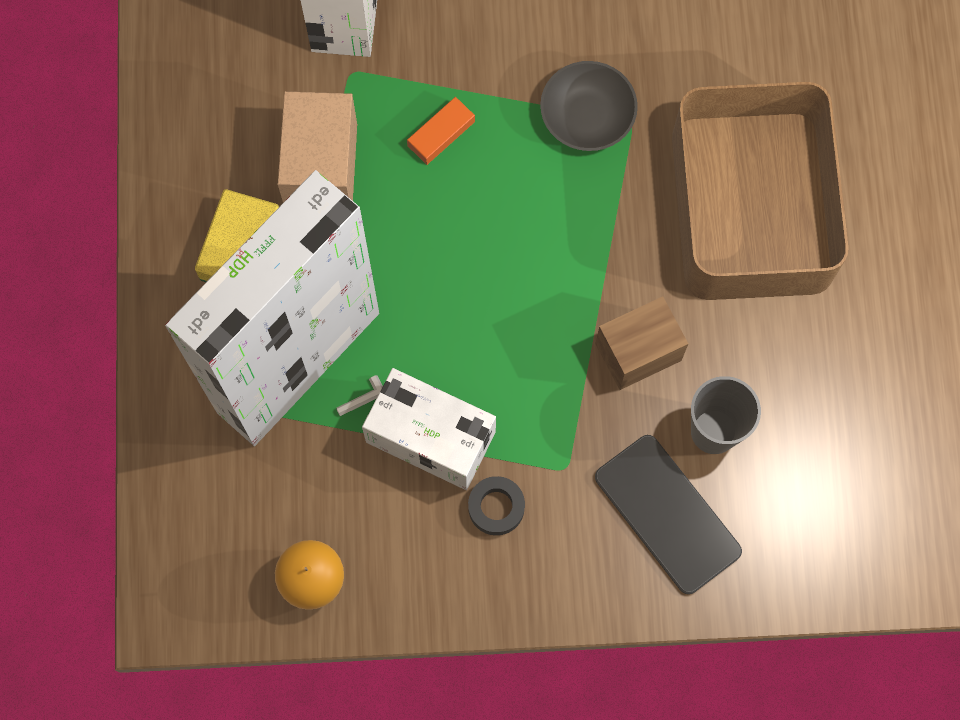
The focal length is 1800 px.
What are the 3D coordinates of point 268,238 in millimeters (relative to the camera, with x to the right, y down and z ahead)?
(-181, -104, 1547)

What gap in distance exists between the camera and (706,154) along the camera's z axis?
1.906m

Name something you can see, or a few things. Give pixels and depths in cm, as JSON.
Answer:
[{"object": "cup", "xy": [723, 414], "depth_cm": 183.0}, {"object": "phone", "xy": [668, 514], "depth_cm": 179.8}]

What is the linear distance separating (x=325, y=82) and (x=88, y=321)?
2.377 feet

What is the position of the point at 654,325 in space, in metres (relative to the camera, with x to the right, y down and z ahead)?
(0.173, -0.034, 1.792)

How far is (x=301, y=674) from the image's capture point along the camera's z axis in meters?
2.371

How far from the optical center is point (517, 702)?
236.2 centimetres

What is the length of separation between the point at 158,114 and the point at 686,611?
2.496 feet

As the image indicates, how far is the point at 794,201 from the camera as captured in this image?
1892 millimetres

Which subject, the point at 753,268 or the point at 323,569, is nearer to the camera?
the point at 323,569

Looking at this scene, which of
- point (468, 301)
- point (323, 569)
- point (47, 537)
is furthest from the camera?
point (47, 537)

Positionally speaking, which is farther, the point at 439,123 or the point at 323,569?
the point at 439,123

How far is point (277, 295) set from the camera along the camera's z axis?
5.050 ft

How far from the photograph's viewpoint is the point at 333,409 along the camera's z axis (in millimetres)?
1835

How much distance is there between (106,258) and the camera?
99.36 inches

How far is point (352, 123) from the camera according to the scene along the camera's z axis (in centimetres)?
185.6

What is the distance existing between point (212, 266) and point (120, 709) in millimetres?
785

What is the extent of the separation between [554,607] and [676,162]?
48.2cm
